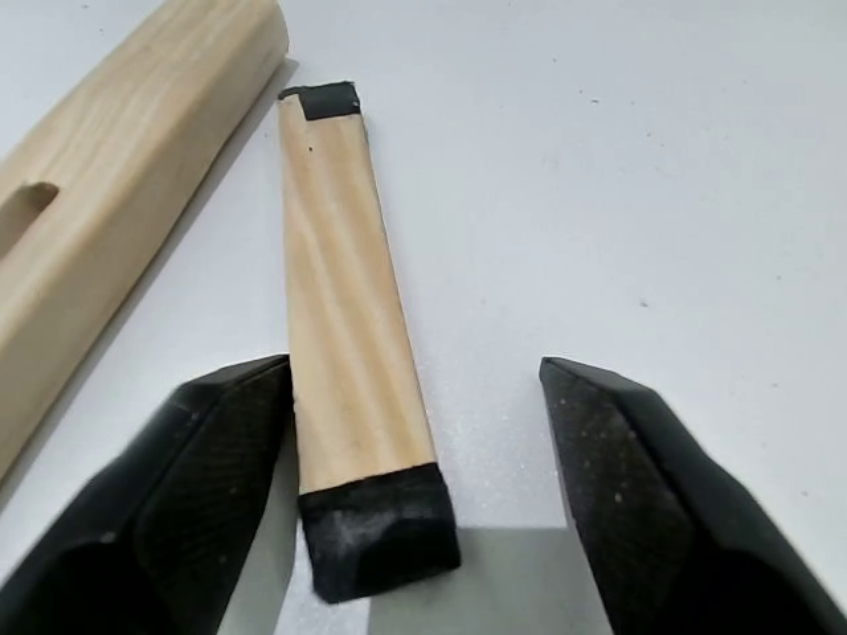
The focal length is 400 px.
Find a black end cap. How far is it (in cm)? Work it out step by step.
Location: (380, 532)
Edge pixels: (309, 551), (454, 516)
Size in pixels = sqrt((454 - 309)^2 + (551 - 516)^2) = 149 px
True size: about 2.8 cm
Depth = focal length * true size / size in pixels = 400 * 2.8 / 149 = 7.5 cm
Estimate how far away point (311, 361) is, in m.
0.09
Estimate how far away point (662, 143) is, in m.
0.14
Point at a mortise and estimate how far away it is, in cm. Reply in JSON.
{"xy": [28, 201], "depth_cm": 10.3}
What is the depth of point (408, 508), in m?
0.08
